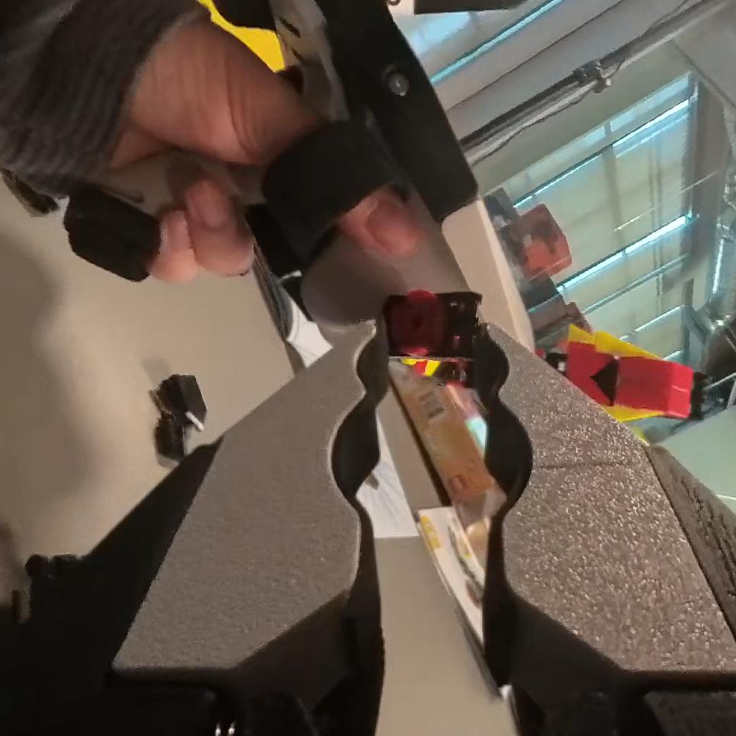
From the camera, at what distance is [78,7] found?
0.165 metres

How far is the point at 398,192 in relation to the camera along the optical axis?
17.5 cm

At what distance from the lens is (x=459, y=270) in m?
0.176

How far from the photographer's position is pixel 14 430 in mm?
180

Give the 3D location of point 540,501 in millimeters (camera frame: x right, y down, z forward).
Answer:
(25, 19, 82)

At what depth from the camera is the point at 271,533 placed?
0.082 meters

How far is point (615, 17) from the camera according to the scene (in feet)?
10.950

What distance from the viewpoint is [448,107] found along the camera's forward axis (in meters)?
3.643

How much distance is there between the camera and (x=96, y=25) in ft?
0.542

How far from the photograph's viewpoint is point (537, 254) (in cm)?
426.2
